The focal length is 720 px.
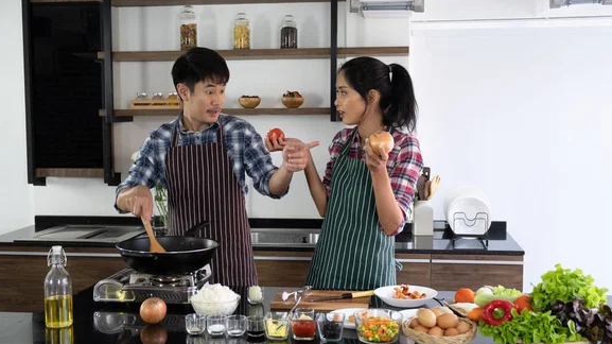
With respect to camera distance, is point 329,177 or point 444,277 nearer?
point 329,177

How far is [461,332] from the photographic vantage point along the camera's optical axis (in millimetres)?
1940

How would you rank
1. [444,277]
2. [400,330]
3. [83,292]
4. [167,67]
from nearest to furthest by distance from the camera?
[400,330] < [83,292] < [444,277] < [167,67]

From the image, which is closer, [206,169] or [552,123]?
[206,169]

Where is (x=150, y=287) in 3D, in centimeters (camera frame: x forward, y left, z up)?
(241, 52, -38)

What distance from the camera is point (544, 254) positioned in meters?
4.29

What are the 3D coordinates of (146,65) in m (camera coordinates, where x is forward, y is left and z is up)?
(4.44, 0.98, 0.65)

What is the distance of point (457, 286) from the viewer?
3756mm

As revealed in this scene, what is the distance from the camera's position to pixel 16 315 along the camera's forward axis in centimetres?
233

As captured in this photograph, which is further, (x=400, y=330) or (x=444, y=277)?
(x=444, y=277)

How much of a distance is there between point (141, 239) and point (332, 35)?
1.94m

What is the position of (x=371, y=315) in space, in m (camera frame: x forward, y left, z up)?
(2.08, -0.19, -0.41)

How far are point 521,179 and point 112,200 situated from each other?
98.7 inches

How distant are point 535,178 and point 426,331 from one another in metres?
2.56

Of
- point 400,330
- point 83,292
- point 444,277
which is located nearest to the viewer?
point 400,330

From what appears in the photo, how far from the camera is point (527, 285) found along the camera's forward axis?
424cm

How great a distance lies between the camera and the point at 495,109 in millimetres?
4270

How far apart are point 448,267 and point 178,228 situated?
1.49 m

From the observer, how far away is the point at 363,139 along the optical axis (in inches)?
110

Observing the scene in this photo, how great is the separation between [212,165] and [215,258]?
0.38m

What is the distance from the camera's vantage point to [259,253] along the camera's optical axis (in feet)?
12.6

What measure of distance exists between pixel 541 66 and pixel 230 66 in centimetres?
184

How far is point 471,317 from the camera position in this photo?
2.05 meters
